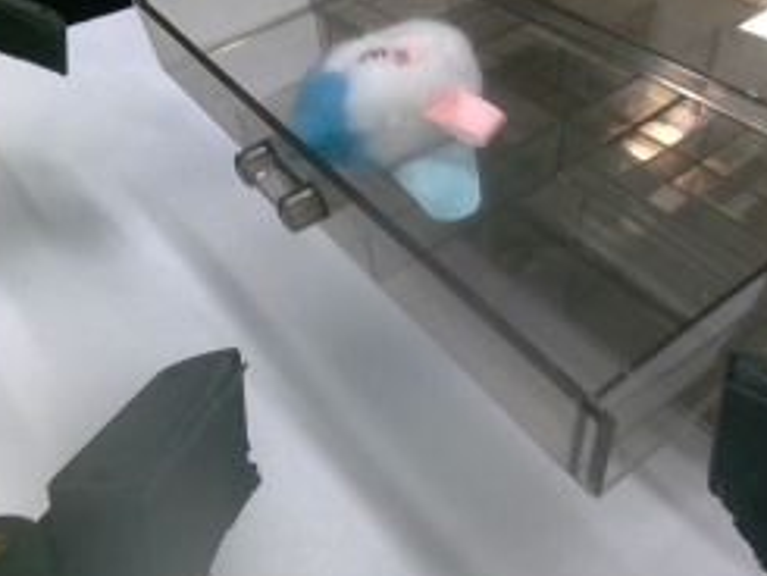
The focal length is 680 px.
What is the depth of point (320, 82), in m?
0.183
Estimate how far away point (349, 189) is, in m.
0.160
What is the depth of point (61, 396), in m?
0.248
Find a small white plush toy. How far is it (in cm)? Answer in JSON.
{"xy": [392, 114], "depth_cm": 17.5}
